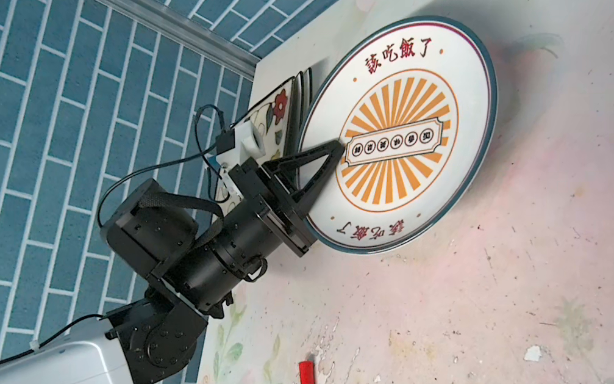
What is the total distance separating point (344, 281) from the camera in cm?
44.6

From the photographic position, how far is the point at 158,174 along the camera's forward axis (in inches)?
29.42

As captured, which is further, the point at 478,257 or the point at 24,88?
the point at 24,88

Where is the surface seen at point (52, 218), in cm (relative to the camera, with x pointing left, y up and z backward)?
(40.0, -4.4, -64.7)

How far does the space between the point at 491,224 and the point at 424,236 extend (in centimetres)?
6.4

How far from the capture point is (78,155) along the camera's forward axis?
681mm

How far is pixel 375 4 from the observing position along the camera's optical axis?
546 millimetres

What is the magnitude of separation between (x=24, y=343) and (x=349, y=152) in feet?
1.855

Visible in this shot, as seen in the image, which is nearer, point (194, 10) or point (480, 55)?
point (480, 55)

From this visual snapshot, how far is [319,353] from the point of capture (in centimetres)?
44.5

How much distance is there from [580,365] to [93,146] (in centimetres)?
71.0

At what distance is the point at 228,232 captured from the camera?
377 mm

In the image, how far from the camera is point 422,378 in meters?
0.329

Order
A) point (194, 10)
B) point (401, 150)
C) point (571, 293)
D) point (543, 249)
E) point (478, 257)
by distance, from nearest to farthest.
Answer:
1. point (571, 293)
2. point (543, 249)
3. point (478, 257)
4. point (401, 150)
5. point (194, 10)

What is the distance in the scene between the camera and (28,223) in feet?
2.064

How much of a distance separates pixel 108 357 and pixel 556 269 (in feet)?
1.117

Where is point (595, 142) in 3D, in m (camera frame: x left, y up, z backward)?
(-0.192, 0.028, -0.283)

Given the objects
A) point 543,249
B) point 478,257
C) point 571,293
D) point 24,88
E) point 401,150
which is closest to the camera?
point 571,293

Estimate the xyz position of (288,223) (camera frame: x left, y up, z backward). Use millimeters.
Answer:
(17, -31, -380)

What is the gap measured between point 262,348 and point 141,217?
28.0 centimetres

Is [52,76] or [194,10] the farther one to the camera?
[194,10]

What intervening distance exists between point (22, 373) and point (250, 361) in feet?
1.047

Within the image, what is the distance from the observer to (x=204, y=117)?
2.650 feet
